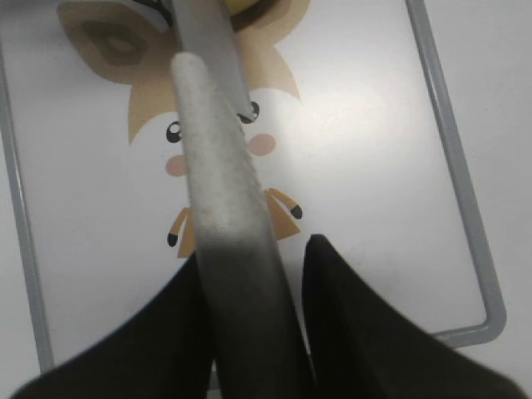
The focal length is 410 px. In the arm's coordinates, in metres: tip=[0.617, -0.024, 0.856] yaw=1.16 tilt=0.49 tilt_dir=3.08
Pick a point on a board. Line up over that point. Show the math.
Board: at (373, 125)
Spot straight below the gripper: (263, 269)
Error right in the image ≈ 0.041 m
Error up in the image ≈ 0.055 m
Image right, in the arm's axes = (cos(yaw), sin(yaw)) = (cos(1.16), sin(1.16)) = (0.399, 0.917)
Image up, in the arm's axes = (-sin(yaw), cos(yaw)) = (-0.917, 0.399)
Move = error right × image right + error up × image up = 0.041 × (0.399, 0.917) + 0.055 × (-0.917, 0.399) = (-0.034, 0.060) m
Target = tip + move = (0.617, -0.024) + (-0.034, 0.060) = (0.583, 0.036) m
Length of the move = √((-0.034)² + 0.060²) = 0.069 m
Lined up before moving (within 0.02 m)? 0.069 ≥ 0.02, so no
